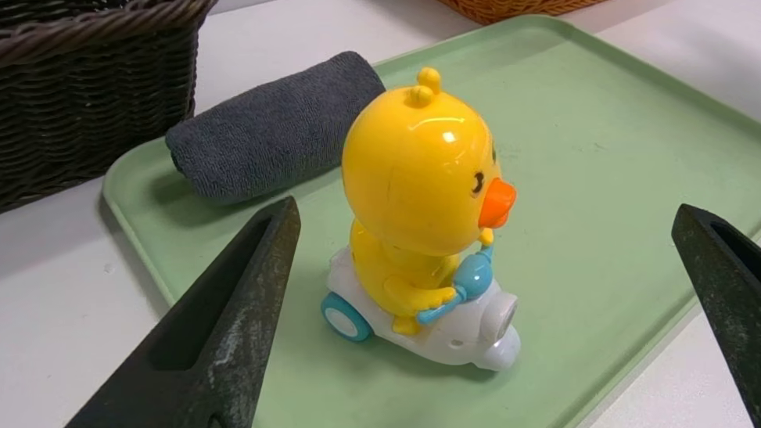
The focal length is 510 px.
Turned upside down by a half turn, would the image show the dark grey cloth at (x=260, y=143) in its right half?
yes
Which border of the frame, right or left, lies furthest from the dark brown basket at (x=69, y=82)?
right
